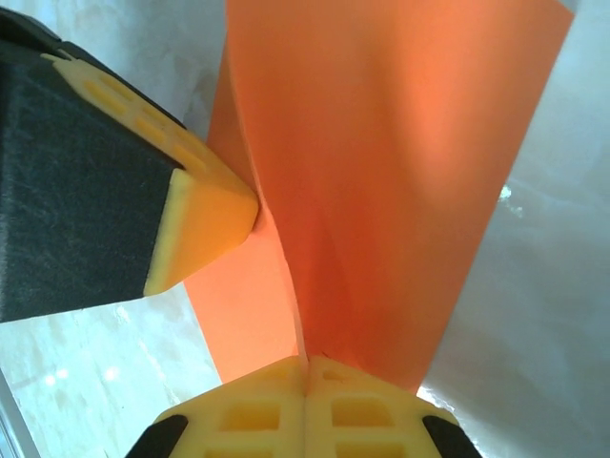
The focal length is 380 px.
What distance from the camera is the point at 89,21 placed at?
0.164m

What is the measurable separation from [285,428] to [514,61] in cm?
8.5

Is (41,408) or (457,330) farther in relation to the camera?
(41,408)

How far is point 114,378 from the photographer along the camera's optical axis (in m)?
0.183

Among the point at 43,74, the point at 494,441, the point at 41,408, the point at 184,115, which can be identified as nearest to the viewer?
the point at 43,74

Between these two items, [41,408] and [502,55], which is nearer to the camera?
[502,55]

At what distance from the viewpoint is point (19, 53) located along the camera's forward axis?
70 mm

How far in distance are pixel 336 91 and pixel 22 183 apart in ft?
0.247

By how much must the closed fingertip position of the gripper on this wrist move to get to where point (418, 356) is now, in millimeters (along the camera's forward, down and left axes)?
(3, -3, -29)

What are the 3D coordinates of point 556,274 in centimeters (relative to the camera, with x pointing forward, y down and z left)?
(7.9, 0.9, -5.3)

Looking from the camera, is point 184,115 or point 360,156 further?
point 184,115

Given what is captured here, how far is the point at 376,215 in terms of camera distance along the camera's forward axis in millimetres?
99

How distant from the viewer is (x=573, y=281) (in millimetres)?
77

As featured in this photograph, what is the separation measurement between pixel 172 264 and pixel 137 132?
1.20 inches

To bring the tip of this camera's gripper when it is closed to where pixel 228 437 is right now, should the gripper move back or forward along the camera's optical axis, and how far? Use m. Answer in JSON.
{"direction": "back", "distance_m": 0.035}

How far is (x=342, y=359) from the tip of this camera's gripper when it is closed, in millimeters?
18

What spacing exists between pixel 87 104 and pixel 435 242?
0.080m

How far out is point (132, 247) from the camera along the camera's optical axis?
0.080 metres

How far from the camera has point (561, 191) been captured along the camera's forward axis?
7.6 centimetres

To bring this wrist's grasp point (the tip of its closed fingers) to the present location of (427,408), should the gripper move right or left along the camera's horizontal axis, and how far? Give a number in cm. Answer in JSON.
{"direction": "right", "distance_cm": 2.1}

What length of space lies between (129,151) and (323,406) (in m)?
0.061

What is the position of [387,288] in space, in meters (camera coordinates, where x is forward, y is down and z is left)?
(0.099, 0.015, -0.022)

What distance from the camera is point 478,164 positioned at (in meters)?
0.084

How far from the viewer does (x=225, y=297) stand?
134 mm

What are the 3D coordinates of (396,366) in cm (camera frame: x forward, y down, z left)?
(10.0, 3.6, -2.4)

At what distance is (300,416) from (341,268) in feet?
0.160

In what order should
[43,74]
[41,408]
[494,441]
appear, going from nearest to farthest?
[43,74], [494,441], [41,408]
